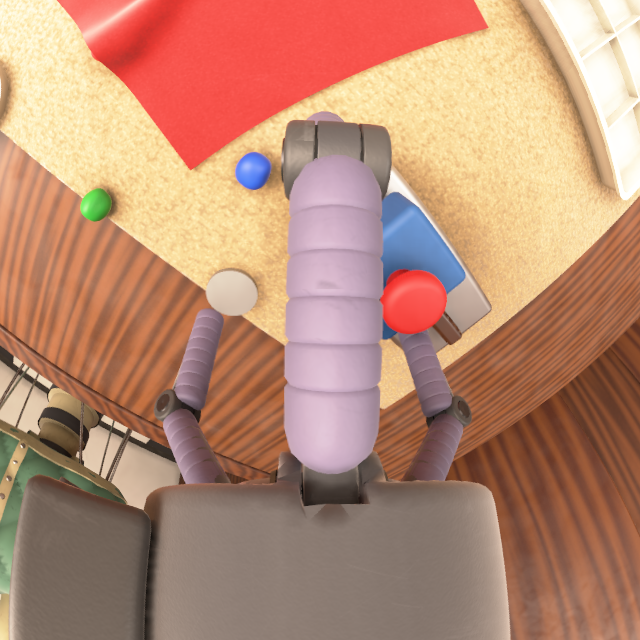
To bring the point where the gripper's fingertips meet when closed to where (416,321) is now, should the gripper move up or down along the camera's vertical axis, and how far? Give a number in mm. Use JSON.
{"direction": "down", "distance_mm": 21}

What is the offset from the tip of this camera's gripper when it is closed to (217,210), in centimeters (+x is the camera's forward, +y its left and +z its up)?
(5.9, 6.5, 5.0)

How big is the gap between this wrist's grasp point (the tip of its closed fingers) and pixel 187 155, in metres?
0.117

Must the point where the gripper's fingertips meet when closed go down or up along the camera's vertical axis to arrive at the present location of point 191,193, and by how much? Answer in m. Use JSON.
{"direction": "up", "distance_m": 0.060}

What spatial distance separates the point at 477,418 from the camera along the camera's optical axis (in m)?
0.400

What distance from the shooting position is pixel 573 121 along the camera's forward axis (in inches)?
6.24

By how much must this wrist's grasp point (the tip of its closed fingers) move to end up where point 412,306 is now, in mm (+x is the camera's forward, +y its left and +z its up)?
(-10, -38, -15)

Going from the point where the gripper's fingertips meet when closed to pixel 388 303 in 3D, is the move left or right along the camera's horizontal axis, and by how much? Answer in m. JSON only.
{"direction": "right", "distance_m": 0.028}

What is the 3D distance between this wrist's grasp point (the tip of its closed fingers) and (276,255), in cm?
9.1

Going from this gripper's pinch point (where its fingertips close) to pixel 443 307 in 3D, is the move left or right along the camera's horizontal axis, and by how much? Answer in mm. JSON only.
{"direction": "right", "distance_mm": 52}

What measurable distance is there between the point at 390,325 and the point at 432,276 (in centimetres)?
2.6

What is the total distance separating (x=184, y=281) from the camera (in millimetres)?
231

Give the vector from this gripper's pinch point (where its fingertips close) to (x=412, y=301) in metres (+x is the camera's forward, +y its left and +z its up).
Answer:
(-0.012, -0.037, -0.013)

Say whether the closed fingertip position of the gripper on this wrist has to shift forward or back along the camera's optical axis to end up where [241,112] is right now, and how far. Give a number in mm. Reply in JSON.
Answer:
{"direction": "forward", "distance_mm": 23}

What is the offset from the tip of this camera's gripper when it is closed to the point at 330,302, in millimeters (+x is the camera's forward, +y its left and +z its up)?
(-91, -3, -18)

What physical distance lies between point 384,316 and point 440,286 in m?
0.025

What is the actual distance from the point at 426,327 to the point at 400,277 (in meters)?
0.025

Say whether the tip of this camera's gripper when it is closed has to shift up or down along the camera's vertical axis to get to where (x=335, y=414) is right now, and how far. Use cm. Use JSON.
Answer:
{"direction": "down", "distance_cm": 3.2}

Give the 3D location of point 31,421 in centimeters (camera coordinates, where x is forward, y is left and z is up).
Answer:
(108.5, 148.8, -52.3)

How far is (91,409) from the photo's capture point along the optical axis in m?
0.557
